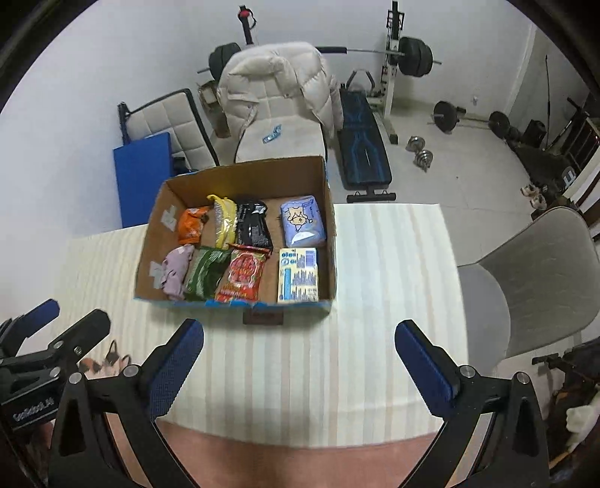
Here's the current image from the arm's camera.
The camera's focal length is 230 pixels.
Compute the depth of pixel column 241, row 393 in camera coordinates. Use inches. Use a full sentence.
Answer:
Looking through the camera, pixel column 241, row 393 is about 13.0 inches away.
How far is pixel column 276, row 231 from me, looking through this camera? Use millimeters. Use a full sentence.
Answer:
The distance from the camera to pixel column 276, row 231 is 433 millimeters.
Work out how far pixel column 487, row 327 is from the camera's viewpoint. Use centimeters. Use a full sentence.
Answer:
Pixel column 487, row 327 sits 54.1 centimeters from the camera.
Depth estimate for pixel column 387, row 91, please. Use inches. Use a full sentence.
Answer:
The range from the camera to pixel column 387, row 91 is 50.9 inches.
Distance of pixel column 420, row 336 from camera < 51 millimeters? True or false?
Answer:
false
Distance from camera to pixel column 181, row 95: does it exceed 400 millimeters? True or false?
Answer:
true
